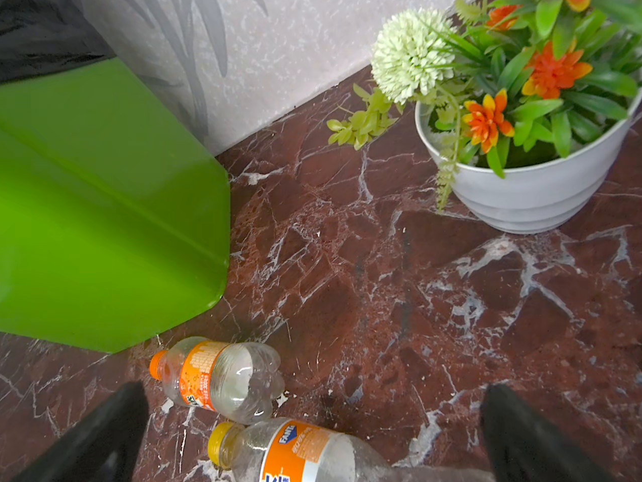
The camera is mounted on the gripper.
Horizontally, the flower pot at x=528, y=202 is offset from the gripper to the right.
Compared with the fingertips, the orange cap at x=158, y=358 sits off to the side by 16.1 centimetres to the left.
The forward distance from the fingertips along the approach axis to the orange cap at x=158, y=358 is 20.1 centimetres.
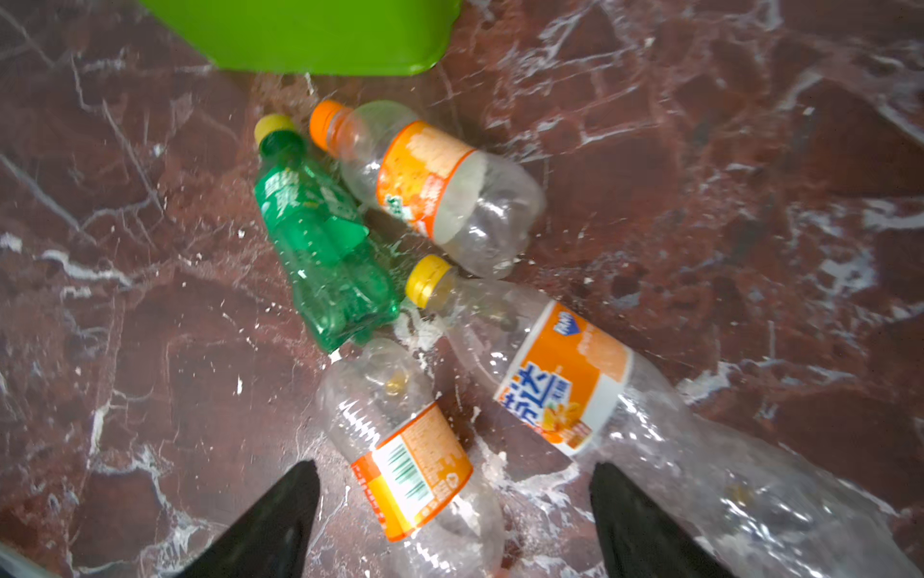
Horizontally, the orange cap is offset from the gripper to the left.
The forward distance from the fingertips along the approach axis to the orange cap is 17.4 centimetres.
